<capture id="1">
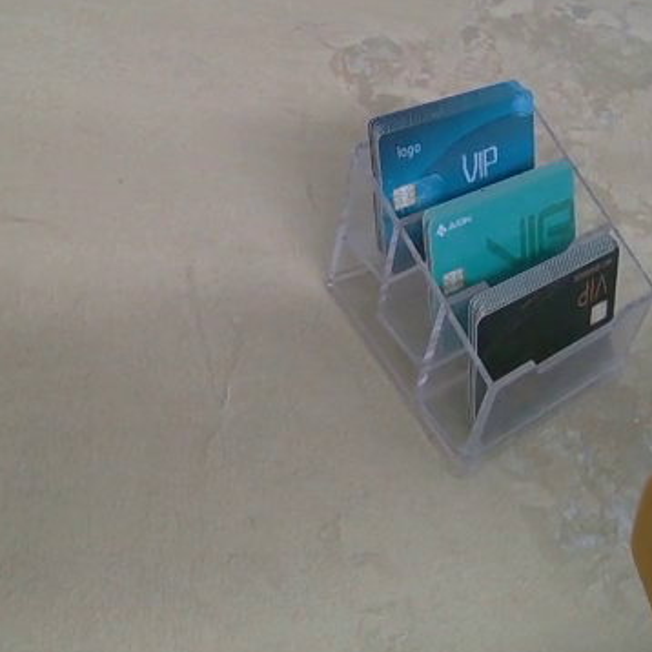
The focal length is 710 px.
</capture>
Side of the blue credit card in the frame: right.
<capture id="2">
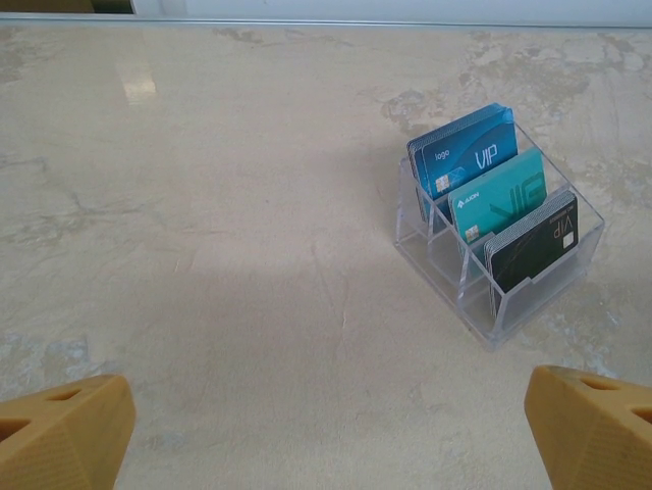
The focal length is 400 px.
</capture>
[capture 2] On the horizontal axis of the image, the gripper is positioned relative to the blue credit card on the left.
